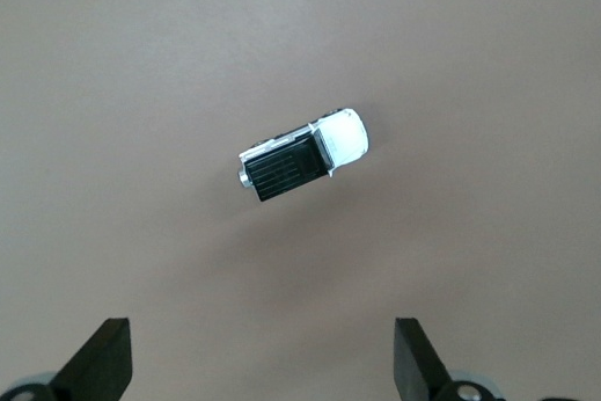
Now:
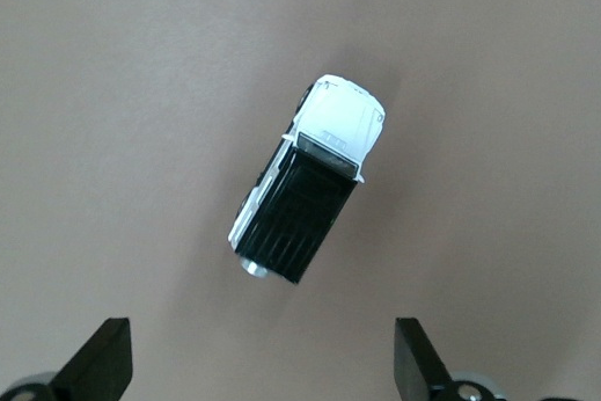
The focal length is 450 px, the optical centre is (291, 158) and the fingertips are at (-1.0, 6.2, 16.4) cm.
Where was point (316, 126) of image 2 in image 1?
[328, 132]
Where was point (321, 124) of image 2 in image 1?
[331, 133]
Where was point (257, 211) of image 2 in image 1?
[268, 152]
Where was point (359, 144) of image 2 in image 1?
[342, 156]
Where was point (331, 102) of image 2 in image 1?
[344, 125]
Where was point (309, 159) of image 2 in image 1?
[314, 145]
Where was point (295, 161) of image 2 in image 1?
[306, 141]
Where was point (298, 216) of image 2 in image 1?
[288, 168]
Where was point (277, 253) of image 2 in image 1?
[263, 179]
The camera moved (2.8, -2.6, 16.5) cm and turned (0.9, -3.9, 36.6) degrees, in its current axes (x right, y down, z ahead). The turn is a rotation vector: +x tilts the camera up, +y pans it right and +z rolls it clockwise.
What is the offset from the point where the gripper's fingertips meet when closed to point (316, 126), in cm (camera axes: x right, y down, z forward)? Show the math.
Match in image 1: (328, 132)
Lens distortion: small
Without the rotation = (328, 132) rotated by (-0.9, 3.9, -36.6) degrees = (336, 112)
Shift in x = 336 - 316 = 20 px
Pixels from centre = 336 - 291 = 45 px
Depth = (focal length * move right - pixels from centre * move ahead) / shift = (450 * 2.8 - 45 * 16.5) / 20 = (1260 - 742.5) / 20 = 517.5 / 20 = 25.9 cm
Right of the camera = (x - centre x) * depth / focal length = (316 - 291) * 25.9 / 450 = 1.4 cm
Down from the camera = (y - centre y) * depth / focal length = (126 - 158) * 25.9 / 450 = -1.8 cm
From the fingertips = (right, down, depth) - fingertips = (1.4, -1.8, 25.9) - (-1.0, 6.2, 16.4) = (2.4, -8.0, 9.5) cm
If I closed now, would that point be between the fingertips? no
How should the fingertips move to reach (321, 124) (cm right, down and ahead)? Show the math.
Match in image 1: (331, 133)
Lens distortion: small
Without the rotation = (331, 133) rotated by (-0.9, 3.9, -36.6) degrees = (339, 111)
Shift in x = 339 - 321 = 18 px
Pixels from centre = 339 - 291 = 48 px
Depth = (focal length * move right - pixels from centre * move ahead) / shift = (450 * 2.8 - 48 * 16.5) / 18 = (1260 - 792) / 18 = 468 / 18 = 26.0 cm
Right of the camera = (x - centre x) * depth / focal length = (321 - 291) * 26.0 / 450 = 1.7 cm
Down from the camera = (y - centre y) * depth / focal length = (124 - 158) * 26.0 / 450 = -2.0 cm
From the fingertips = (right, down, depth) - fingertips = (1.7, -2.0, 26.0) - (-1.0, 6.2, 16.4) = (2.7, -8.2, 9.6) cm
If I closed now, would that point be between the fingertips? no
